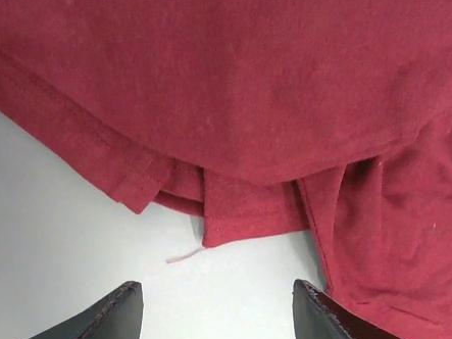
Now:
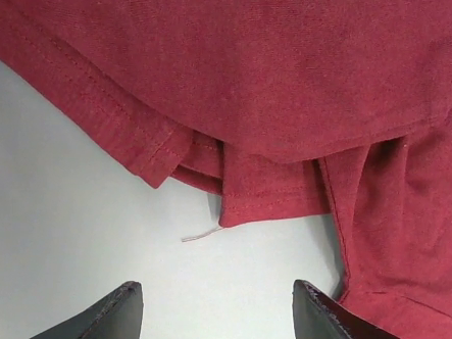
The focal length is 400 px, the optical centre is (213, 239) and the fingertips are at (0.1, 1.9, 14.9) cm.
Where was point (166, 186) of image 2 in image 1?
[148, 211]
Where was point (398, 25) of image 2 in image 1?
[365, 54]
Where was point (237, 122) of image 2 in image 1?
[215, 148]
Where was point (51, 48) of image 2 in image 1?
[30, 84]
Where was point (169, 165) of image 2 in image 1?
[151, 192]
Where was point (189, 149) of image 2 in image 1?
[169, 175]
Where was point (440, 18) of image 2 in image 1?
[405, 46]
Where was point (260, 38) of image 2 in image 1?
[234, 70]
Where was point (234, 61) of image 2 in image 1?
[209, 93]
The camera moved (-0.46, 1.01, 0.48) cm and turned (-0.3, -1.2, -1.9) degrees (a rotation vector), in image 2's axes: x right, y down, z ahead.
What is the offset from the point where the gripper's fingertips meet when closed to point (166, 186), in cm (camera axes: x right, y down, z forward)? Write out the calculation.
In image 1: (148, 211)
Lens distortion: small
Corrected for the turn = (148, 211) rotated by (0.3, 1.2, 1.9) degrees = (158, 207)
Shift in y = 207 - 186 = 21 px
Pixels from centre = 207 - 239 = -32 px
Depth = (focal length * move down - pixels from centre * move ahead) / shift = (400 * 1.01 - (-32) * 0.48) / 21 = (404 - (-15.36)) / 21 = 419.36 / 21 = 20.0 cm
Right of the camera = (x - centre x) * depth / focal length = (166 - 213) * 20.0 / 400 = -2.4 cm
Down from the camera = (y - centre y) * depth / focal length = (186 - 239) * 20.0 / 400 = -2.6 cm
Offset = (right, down, depth) - fingertips = (-2.4, -2.6, 20.0) - (0.1, 1.9, 14.9) = (-2.5, -4.5, 5.1) cm
Is that point where the fingertips would close? no
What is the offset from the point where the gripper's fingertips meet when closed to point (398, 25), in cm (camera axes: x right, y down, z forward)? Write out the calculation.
In image 1: (365, 54)
Lens distortion: small
Corrected for the turn = (365, 54) rotated by (0.3, 1.2, 1.9) degrees = (381, 55)
Shift in y = 55 - 25 = 30 px
Pixels from centre = 55 - 239 = -184 px
Depth = (focal length * move down - pixels from centre * move ahead) / shift = (400 * 1.01 - (-184) * 0.48) / 30 = (404 - (-88.32)) / 30 = 492.32 / 30 = 16.4 cm
Right of the camera: about 7.7 cm
Down from the camera: about -8.9 cm
Offset = (right, down, depth) - fingertips = (7.7, -8.9, 16.4) - (0.1, 1.9, 14.9) = (7.6, -10.8, 1.5) cm
Is that point where the fingertips would close? no
